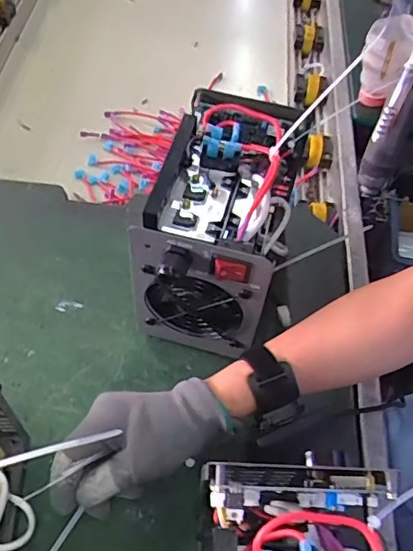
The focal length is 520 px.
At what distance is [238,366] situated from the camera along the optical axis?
0.417 m

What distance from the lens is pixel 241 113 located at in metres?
0.491

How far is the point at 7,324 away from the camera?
0.531 m

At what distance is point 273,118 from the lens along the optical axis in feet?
1.603

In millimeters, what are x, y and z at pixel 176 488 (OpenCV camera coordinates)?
(-26, 185, 438)

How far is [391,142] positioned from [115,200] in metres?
0.370

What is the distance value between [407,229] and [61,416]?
551mm

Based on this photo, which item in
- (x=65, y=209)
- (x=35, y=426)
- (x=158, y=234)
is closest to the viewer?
(x=158, y=234)

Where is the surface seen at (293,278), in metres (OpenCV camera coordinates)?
(0.093, 0.004, 0.565)

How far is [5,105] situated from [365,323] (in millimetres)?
685

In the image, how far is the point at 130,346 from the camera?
523 millimetres

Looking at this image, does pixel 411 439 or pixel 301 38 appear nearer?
pixel 411 439

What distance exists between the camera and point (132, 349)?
0.521 metres

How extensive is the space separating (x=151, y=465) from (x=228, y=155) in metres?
0.272

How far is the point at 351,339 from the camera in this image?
1.356 ft

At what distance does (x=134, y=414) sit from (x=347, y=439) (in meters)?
0.204

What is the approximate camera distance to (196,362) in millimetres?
520

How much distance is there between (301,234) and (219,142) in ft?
0.534

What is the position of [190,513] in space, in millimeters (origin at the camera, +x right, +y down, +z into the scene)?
(-14, 203, 429)

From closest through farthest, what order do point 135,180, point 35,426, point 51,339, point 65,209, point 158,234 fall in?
point 158,234 → point 35,426 → point 51,339 → point 65,209 → point 135,180

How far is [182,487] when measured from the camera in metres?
0.438

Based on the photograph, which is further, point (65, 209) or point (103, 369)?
point (65, 209)
